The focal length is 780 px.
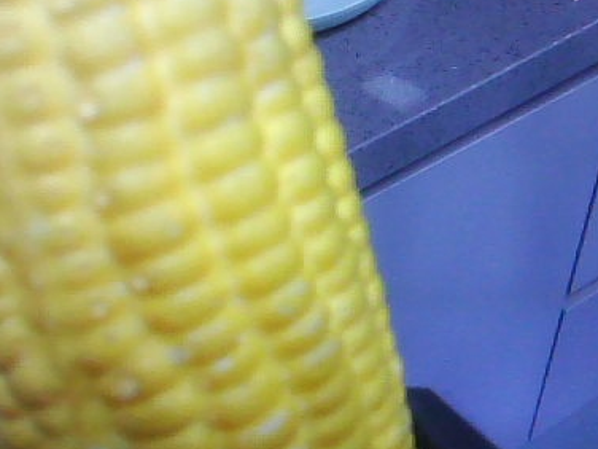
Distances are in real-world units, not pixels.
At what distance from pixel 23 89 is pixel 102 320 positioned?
0.87 inches

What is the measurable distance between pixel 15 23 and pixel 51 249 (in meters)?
0.020

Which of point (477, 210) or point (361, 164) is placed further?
point (477, 210)

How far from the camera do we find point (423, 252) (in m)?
0.711

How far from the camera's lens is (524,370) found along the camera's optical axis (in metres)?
1.010

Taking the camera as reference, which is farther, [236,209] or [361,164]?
[361,164]

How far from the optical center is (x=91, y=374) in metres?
0.074

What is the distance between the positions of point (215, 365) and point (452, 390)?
89.5 centimetres

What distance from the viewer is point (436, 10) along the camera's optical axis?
663mm

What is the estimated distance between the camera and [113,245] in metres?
0.071

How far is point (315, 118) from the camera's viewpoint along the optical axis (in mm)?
82

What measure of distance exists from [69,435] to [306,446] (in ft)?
0.080

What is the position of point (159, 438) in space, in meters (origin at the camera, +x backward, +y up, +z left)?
(-0.076, -0.021, 0.014)

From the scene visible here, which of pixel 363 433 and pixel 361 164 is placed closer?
pixel 363 433

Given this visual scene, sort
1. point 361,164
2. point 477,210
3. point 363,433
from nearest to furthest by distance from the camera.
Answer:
point 363,433, point 361,164, point 477,210

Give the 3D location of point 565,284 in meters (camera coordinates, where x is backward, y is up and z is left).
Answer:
(-0.913, -0.068, -0.296)

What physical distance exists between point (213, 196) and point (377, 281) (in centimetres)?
2.7

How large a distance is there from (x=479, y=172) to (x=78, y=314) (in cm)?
63.4

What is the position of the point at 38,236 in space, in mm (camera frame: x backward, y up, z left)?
(-71, -1, 24)

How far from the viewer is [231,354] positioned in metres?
0.076

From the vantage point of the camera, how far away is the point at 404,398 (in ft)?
0.318

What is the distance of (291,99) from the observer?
3.09 inches

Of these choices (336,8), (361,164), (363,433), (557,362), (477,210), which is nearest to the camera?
(363,433)
